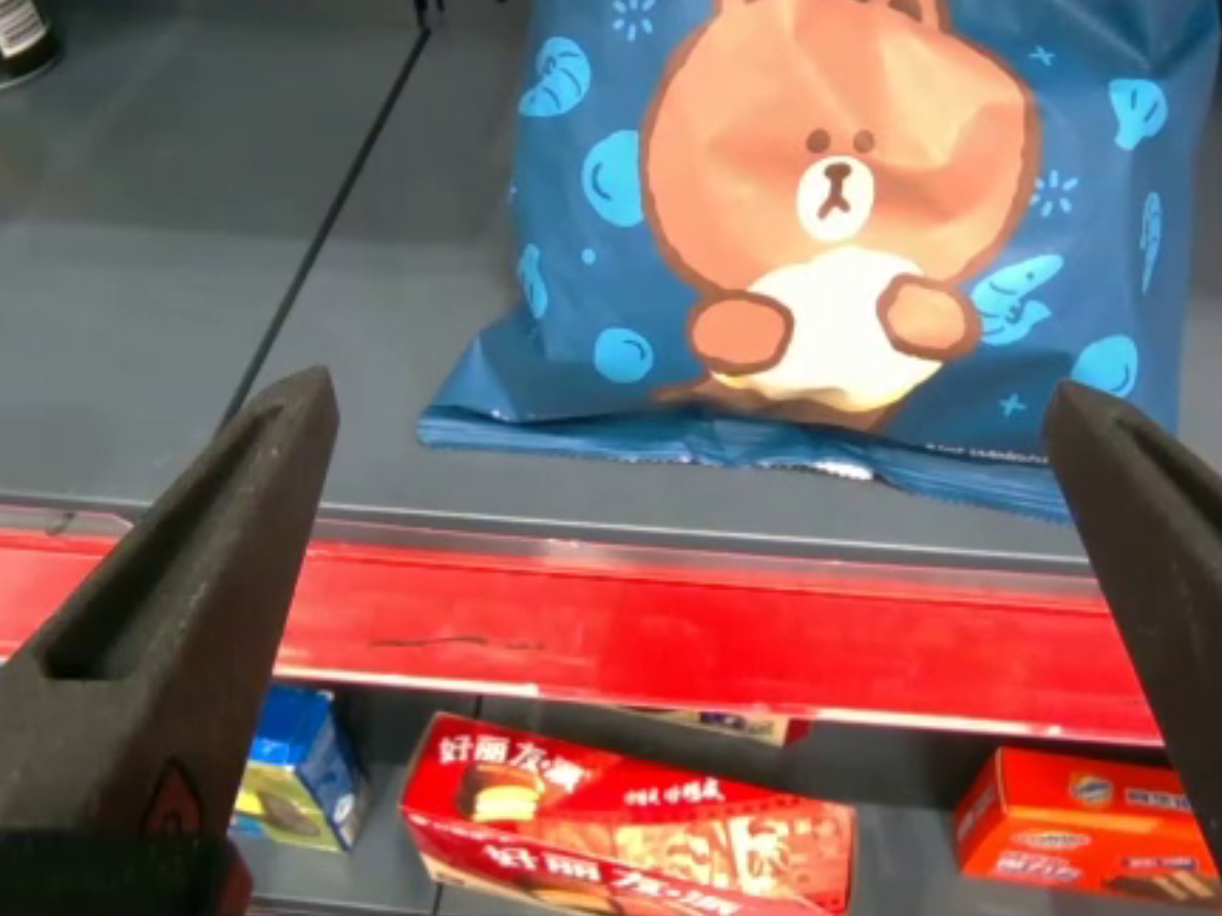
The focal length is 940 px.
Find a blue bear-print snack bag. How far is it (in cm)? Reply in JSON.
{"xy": [863, 177], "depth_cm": 17.4}
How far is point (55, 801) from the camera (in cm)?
6.4
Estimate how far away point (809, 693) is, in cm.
22.0
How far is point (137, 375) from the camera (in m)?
0.262
